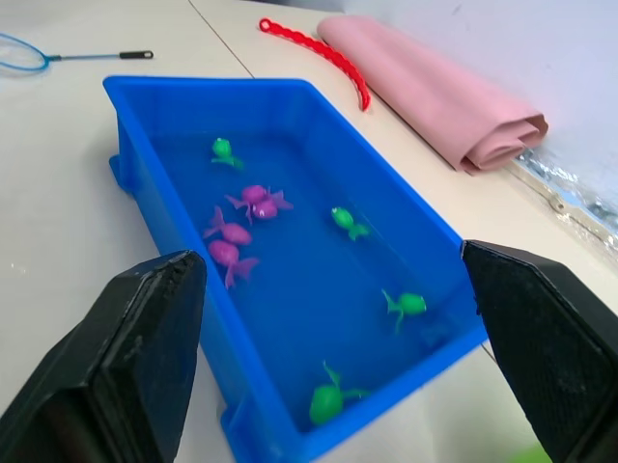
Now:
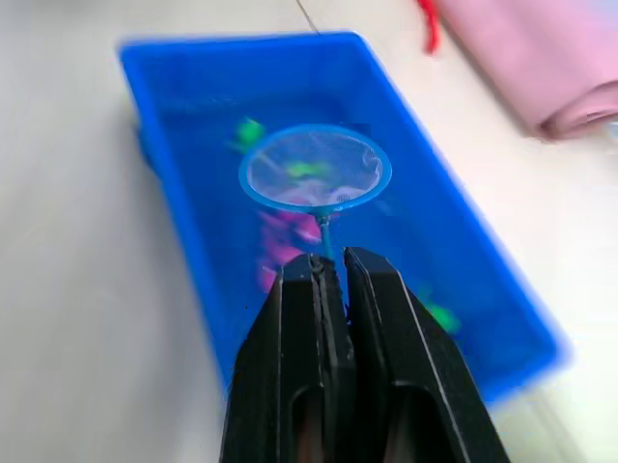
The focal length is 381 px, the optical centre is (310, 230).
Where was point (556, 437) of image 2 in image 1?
hidden
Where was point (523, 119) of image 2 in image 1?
[448, 159]
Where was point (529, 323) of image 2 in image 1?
hidden
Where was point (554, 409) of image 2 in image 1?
hidden
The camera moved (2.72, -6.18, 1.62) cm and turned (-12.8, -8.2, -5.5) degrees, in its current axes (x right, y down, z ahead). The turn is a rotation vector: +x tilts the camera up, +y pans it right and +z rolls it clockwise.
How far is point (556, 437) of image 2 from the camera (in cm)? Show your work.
Match in image 1: hidden, so can't triangulate
Depth ≈ 28.6 cm
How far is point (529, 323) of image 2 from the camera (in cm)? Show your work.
Match in image 1: hidden, so can't triangulate
Depth ≈ 24.0 cm
